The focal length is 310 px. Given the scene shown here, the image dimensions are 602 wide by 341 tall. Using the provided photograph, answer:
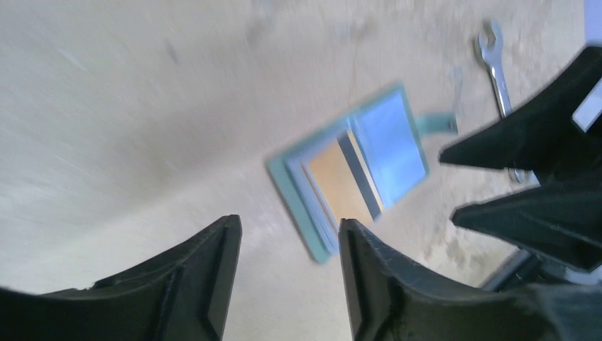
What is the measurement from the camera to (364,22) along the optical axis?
27.9cm

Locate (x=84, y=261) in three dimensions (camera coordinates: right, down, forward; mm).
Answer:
(-140, 57, 192)

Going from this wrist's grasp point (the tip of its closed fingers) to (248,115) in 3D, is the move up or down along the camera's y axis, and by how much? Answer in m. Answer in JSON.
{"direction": "up", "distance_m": 0.068}

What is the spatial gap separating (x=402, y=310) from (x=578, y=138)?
244mm

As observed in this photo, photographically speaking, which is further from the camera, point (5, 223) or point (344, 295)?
point (344, 295)

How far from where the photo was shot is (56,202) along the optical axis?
0.183m

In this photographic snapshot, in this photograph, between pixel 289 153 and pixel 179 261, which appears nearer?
pixel 179 261

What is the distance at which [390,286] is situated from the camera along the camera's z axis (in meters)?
0.070

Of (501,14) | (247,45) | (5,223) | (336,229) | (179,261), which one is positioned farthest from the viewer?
(501,14)

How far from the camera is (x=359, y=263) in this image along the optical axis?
10.3cm

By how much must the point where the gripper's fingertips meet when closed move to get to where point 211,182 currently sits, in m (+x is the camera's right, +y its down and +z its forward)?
(-0.062, -0.016, 0.078)

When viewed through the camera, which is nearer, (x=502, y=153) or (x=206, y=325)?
(x=206, y=325)

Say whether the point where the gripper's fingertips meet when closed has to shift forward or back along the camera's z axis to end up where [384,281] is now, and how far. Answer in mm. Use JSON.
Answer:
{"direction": "back", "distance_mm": 74}

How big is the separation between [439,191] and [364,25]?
0.642 ft

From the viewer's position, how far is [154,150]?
0.207 meters

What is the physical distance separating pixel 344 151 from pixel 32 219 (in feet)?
0.741

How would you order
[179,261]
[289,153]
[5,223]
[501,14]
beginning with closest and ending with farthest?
[179,261], [5,223], [289,153], [501,14]

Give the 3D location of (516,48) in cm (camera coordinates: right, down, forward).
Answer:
(27.5, -16.0, 39.4)

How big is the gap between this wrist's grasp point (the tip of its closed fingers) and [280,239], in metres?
0.113

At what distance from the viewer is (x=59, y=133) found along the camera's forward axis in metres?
0.181

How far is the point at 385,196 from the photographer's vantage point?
30.6cm

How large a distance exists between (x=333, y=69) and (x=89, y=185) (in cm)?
20.3

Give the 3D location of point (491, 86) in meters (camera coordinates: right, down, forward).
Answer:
(0.231, -0.106, 0.377)

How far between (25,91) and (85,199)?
6.9 cm

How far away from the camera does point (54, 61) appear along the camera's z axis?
0.581ft

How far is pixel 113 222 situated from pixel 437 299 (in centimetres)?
21.0

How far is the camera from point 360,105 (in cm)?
28.4
